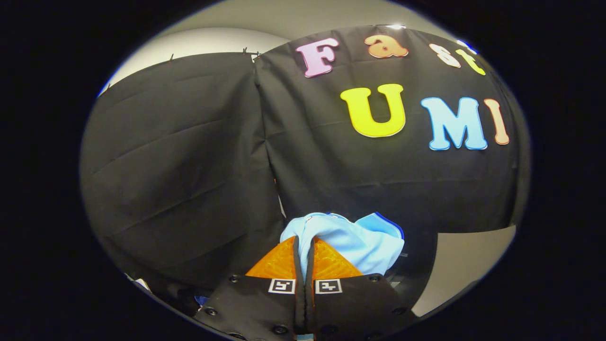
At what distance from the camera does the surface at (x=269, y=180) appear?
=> 0.885 m
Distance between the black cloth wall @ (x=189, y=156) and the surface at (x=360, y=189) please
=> 0.925 m
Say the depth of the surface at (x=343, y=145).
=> 0.807 m
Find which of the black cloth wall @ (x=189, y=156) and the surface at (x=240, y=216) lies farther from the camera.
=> the surface at (x=240, y=216)
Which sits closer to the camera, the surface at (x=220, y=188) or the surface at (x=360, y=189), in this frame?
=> the surface at (x=220, y=188)
